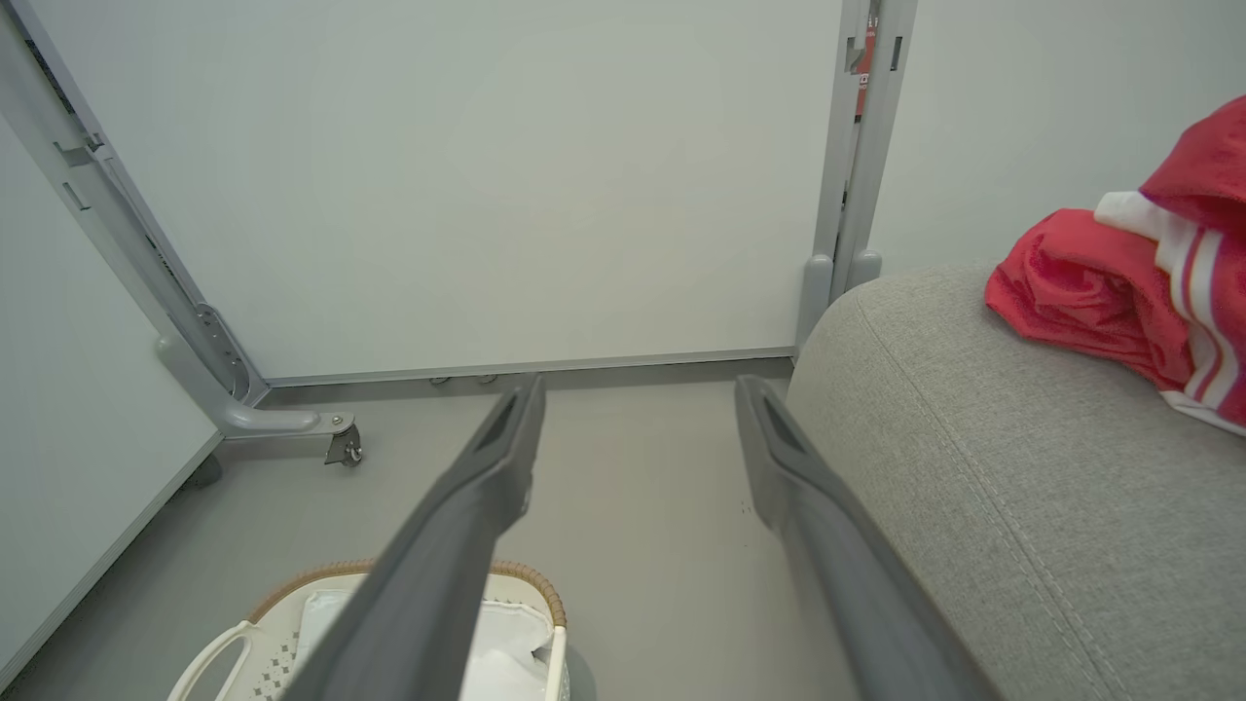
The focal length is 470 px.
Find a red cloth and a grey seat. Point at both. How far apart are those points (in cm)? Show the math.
Red cloth: at (1079, 285), depth ~ 26.7 cm
Grey seat: at (1053, 493), depth ~ 22.5 cm
Offset in the image plane ~ 12.4 cm
Depth offset = 26.7 - 22.5 = 4.2 cm
Total distance = sqrt(offset in the image plane**2 + depth offset**2) = sqrt(12.4**2 + 4.2**2) = 13.1 cm
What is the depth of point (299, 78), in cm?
56.8
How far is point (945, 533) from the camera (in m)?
0.25
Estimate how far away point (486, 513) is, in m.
0.08
